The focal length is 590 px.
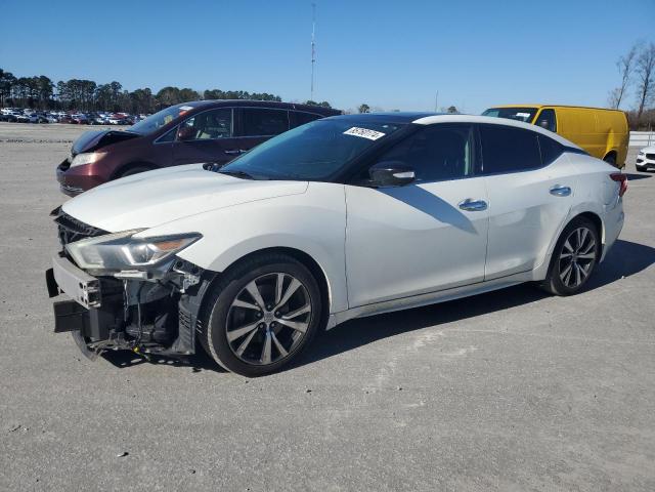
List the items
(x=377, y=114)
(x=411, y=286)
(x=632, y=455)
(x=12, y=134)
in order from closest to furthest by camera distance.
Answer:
(x=632, y=455), (x=411, y=286), (x=377, y=114), (x=12, y=134)

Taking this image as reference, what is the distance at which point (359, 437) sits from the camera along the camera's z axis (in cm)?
305

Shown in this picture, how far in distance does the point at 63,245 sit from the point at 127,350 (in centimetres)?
79

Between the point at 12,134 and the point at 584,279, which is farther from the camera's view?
the point at 12,134

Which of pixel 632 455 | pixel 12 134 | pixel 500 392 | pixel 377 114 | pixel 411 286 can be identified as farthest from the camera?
pixel 12 134

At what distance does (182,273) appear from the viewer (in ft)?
10.9

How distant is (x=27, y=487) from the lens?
2.55m

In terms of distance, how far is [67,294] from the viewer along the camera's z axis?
11.9 feet

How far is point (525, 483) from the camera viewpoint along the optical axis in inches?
107

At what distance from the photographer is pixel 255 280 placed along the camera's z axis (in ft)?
11.6

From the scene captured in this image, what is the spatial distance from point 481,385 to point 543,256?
72.3 inches

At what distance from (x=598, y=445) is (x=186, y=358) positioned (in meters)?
2.42

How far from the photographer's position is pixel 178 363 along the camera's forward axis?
12.5 feet

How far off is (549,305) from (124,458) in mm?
3845

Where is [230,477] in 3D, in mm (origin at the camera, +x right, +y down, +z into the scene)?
(-436, 1040, 2680)

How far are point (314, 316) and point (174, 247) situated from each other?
1004mm

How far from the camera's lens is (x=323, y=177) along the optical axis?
13.0 ft

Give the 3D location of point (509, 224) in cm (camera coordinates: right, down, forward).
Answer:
(144, -17, 470)

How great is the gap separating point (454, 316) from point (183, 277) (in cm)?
247

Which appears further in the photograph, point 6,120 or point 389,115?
point 6,120

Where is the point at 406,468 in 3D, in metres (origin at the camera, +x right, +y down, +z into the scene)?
(0.37, 1.04, 2.79)

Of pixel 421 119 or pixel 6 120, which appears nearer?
pixel 421 119

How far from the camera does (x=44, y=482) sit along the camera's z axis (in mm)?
2590
